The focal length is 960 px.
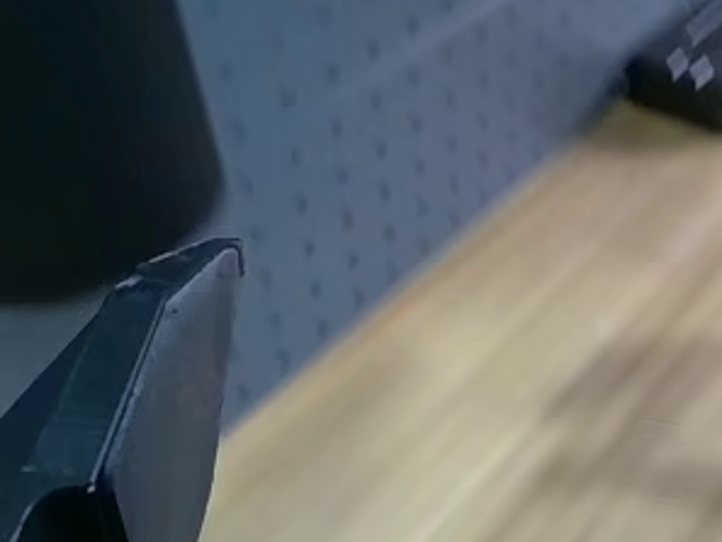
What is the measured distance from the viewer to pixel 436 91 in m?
0.435

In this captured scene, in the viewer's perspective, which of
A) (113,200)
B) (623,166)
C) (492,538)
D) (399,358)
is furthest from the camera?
(623,166)

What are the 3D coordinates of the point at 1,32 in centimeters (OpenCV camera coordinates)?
(-5.9, -3.9, 16.2)

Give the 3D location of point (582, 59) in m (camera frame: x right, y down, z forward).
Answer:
(0.124, -0.119, 0.526)

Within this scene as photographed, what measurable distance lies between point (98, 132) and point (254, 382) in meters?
0.256

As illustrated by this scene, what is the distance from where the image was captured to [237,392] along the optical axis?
415mm

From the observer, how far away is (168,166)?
7.46 inches

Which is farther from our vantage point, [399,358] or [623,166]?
[623,166]

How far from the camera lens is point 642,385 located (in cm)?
41.7

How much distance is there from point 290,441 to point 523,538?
0.109m

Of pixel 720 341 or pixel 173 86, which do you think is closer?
pixel 173 86

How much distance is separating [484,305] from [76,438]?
1.273ft

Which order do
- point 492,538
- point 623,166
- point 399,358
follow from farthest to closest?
point 623,166 > point 399,358 > point 492,538

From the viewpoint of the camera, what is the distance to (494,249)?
0.494m

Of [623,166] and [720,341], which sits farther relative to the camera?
[623,166]

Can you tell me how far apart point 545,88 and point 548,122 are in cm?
2.4

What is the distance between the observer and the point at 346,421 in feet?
1.383

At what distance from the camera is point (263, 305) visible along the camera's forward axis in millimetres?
405

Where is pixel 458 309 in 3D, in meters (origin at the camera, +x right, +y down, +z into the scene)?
(0.047, 0.018, 0.465)

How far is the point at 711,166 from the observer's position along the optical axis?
0.529m

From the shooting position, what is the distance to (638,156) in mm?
541

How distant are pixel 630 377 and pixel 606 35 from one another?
0.218 meters

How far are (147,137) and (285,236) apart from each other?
0.706 feet
